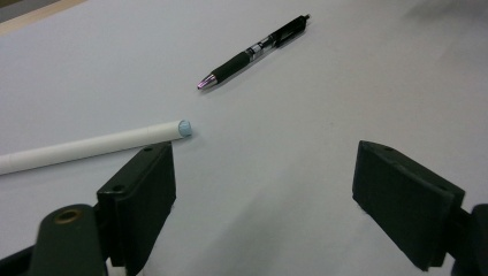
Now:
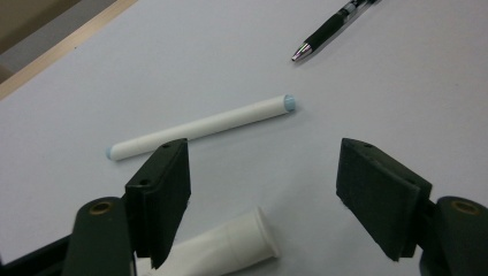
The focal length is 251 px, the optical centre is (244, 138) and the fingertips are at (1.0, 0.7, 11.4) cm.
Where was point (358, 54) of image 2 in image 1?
[259, 90]
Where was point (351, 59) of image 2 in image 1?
[252, 93]
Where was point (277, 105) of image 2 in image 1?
[173, 129]
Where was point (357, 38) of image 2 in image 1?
[260, 75]
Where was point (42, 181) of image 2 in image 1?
out of view
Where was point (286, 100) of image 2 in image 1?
[182, 125]
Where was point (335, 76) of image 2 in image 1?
[235, 107]
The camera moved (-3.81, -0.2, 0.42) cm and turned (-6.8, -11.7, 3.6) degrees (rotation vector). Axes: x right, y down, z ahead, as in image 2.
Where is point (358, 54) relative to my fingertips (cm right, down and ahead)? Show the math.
Match in image 1: (259, 90)
Lens distortion: small
Without the rotation = (259, 90) rotated by (6.8, 11.7, -3.6) degrees = (309, 53)
Shift in x = 309 - 358 = -49 px
Pixels from centre = 309 - 244 = 65 px
Depth = (focal length × move right - pixels from centre × move ahead) / shift = (251 × (-3.81) - 65 × 0.42) / (-49) = (-956.31 - 27.3) / (-49) = -983.61 / (-49) = 20.1 cm
Right of the camera = (x - centre x) × depth / focal length = (358 - 244) × 20.1 / 251 = 9.1 cm
Down from the camera = (y - centre y) × depth / focal length = (54 - 138) × 20.1 / 251 = -6.7 cm
Offset = (right, down, depth) - fingertips = (9.1, -6.7, 20.1) - (1.0, 0.7, 11.4) = (8.1, -7.4, 8.7) cm
Is that point where the fingertips would close? no
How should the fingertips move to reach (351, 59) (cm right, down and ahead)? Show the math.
Match in image 1: (252, 93)
Lens distortion: small
Without the rotation = (252, 93) rotated by (6.8, 11.7, -3.6) degrees = (301, 58)
Shift in x = 301 - 351 = -50 px
Pixels from centre = 301 - 244 = 57 px
Depth = (focal length × move right - pixels from centre × move ahead) / shift = (251 × (-3.81) - 57 × 0.42) / (-50) = (-956.31 - 23.94) / (-50) = -980.25 / (-50) = 19.6 cm
Right of the camera = (x - centre x) × depth / focal length = (351 - 244) × 19.6 / 251 = 8.4 cm
Down from the camera = (y - centre y) × depth / focal length = (59 - 138) × 19.6 / 251 = -6.2 cm
Offset = (right, down, depth) - fingertips = (8.4, -6.2, 19.6) - (1.0, 0.7, 11.4) = (7.4, -6.9, 8.2) cm
Is that point where the fingertips would close? no
